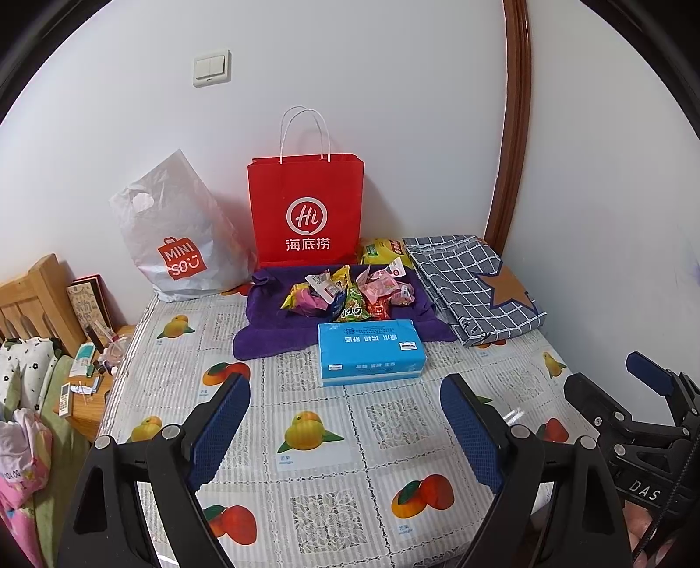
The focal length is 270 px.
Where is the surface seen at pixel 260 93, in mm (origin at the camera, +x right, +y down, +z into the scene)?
(-196, -433, 470)

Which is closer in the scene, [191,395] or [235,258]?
[191,395]

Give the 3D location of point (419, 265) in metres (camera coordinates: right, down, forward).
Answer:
(0.155, -0.042, 0.589)

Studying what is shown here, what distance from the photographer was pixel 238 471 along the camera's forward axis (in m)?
0.254

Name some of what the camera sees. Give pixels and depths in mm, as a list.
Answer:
- fruit-print tablecloth [306,437]: 308 mm
- blue tissue pack [371,356]: 365 mm
- yellow chip bag [381,250]: 661 mm
- white Miniso plastic bag [175,240]: 445 mm
- folded grey checked cloth [473,284]: 599 mm
- purple towel [263,328]: 427 mm

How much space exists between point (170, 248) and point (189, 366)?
243 millimetres

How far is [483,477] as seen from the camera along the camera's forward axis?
0.200 ft

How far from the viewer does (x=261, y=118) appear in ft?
1.656

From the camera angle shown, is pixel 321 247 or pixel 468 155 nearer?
pixel 321 247

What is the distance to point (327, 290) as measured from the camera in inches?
19.36

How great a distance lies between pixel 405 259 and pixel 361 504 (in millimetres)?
544

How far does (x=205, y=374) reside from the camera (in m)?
0.377

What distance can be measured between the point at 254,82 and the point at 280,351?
0.576 meters

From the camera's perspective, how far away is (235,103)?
46.8cm

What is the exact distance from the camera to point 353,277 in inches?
24.32

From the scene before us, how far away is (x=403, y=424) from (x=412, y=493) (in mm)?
103

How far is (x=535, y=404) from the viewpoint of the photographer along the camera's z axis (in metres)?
0.345

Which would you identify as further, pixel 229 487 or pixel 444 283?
pixel 444 283
